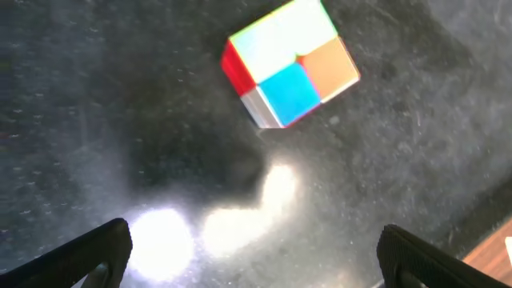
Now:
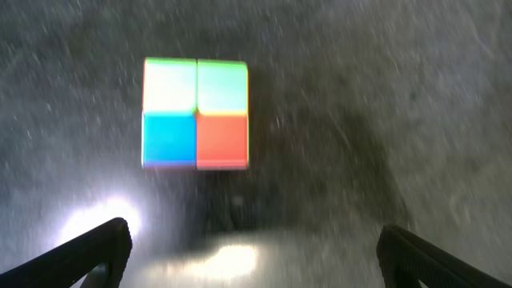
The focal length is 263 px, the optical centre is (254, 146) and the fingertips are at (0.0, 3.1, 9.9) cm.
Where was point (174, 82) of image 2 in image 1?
[266, 43]
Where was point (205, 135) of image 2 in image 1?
[316, 72]
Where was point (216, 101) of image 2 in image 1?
[307, 37]
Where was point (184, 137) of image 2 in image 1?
[302, 84]
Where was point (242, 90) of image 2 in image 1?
[321, 13]
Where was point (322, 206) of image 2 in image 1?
[399, 83]
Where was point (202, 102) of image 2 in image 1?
[297, 45]
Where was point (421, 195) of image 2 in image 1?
[470, 27]
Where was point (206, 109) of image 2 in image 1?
[304, 49]
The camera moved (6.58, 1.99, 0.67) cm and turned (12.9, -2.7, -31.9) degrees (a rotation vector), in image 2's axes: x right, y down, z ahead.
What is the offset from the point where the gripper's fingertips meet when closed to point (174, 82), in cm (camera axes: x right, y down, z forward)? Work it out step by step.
Same point in image 1: (266, 43)
Lens distortion: small
Corrected for the turn = (266, 43) rotated by (-12.9, 2.7, 31.9) degrees = (312, 127)
Disparity in x = 312 - 174 = 138 px
Pixels from centre = 312 - 254 = 58 px
Depth = (focal length * move right - pixels from centre * move ahead) / disparity = (263 * 6.58 - 58 * 0.67) / 138 = (1730.54 - 38.86) / 138 = 1691.68 / 138 = 12.3 cm
Right of the camera = (x - centre x) * depth / focal length = (174 - 254) * 12.3 / 263 = -3.7 cm
Down from the camera = (y - centre y) * depth / focal length = (82 - 146) * 12.3 / 263 = -3.0 cm
From the fingertips = (right, down, depth) - fingertips = (-3.7, -3.0, 12.3) - (0.0, 3.1, 9.9) = (-3.7, -6.1, 2.4) cm
Is that point where the fingertips would close? no
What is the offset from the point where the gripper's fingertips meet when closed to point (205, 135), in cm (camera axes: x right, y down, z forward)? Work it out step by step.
Same point in image 1: (316, 72)
Lens distortion: small
Corrected for the turn = (316, 72) rotated by (-12.9, 2.7, 31.9) degrees = (341, 176)
Disparity in x = 341 - 205 = 136 px
Pixels from centre = 341 - 254 = 87 px
Depth = (focal length * move right - pixels from centre * move ahead) / disparity = (263 * 6.58 - 87 * 0.67) / 136 = (1730.54 - 58.29) / 136 = 1672.25 / 136 = 12.3 cm
Right of the camera = (x - centre x) * depth / focal length = (205 - 254) * 12.3 / 263 = -2.3 cm
Down from the camera = (y - centre y) * depth / focal length = (135 - 146) * 12.3 / 263 = -0.5 cm
From the fingertips = (right, down, depth) - fingertips = (-2.3, -0.5, 12.3) - (0.0, 3.1, 9.9) = (-2.3, -3.6, 2.4) cm
Is that point where the fingertips would close? no
